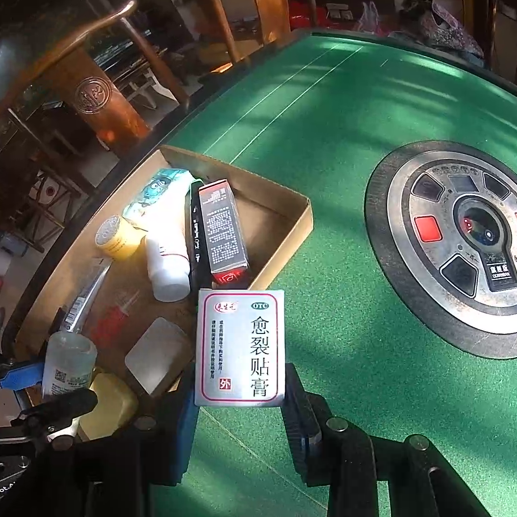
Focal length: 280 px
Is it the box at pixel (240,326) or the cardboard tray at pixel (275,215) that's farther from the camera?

the cardboard tray

